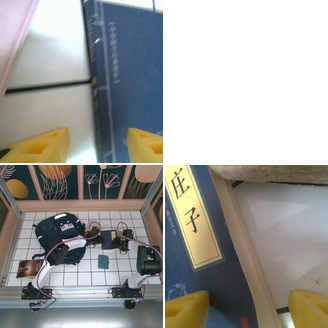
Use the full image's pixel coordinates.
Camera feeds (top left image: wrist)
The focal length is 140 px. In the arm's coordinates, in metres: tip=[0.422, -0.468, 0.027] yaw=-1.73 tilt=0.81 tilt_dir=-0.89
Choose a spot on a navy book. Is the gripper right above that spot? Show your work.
Navy book: at (141, 87)
Spot straight below the gripper: (87, 130)
Error right in the picture ≈ 0.044 m
Error up in the picture ≈ 0.034 m
Picture right, in the arm's axes = (cos(yaw), sin(yaw)) = (cos(-1.73), sin(-1.73)) = (-0.159, -0.987)
Picture up, in the arm's axes = (-sin(yaw), cos(yaw)) = (0.987, -0.159)
Move = error right × picture right + error up × picture up = 0.044 × (-0.159, -0.987) + 0.034 × (0.987, -0.159) = (0.027, -0.049) m
Goal = tip + move = (0.422, -0.468) + (0.027, -0.049) = (0.449, -0.517) m
Distance to move = √(0.027² + (-0.049)²) = 0.056 m
Lined up (within 0.02 m)? 0.056 ≥ 0.02, so no
